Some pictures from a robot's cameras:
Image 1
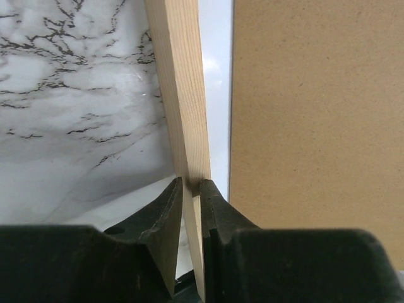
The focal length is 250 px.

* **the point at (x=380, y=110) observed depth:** 184 millimetres
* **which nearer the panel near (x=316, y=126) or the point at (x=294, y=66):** The point at (x=294, y=66)
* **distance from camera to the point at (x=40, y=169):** 114 millimetres
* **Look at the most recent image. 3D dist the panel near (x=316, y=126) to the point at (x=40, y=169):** 179 millimetres
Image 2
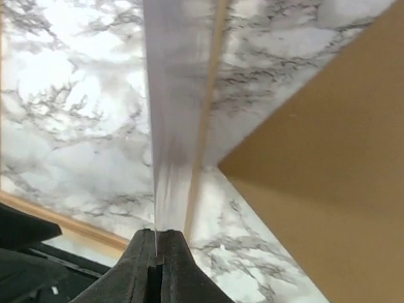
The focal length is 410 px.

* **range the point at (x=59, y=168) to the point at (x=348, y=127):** 359 millimetres
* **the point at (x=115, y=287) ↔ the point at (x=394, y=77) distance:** 333 millimetres
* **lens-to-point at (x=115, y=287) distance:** 87 millimetres
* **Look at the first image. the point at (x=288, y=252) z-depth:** 32 millimetres
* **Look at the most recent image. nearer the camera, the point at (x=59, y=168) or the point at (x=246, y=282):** The point at (x=246, y=282)
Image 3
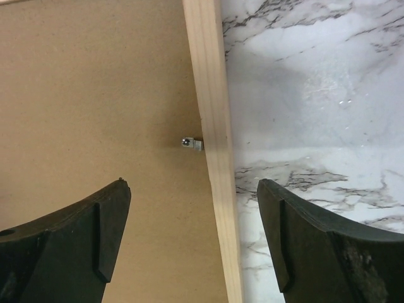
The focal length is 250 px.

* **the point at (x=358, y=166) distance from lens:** 169 millimetres
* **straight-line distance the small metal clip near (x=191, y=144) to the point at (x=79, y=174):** 112 millimetres
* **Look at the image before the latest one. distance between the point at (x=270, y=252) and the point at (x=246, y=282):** 47 millimetres
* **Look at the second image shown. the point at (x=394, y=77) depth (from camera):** 352 millimetres
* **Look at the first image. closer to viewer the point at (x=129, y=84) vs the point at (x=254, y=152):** The point at (x=129, y=84)
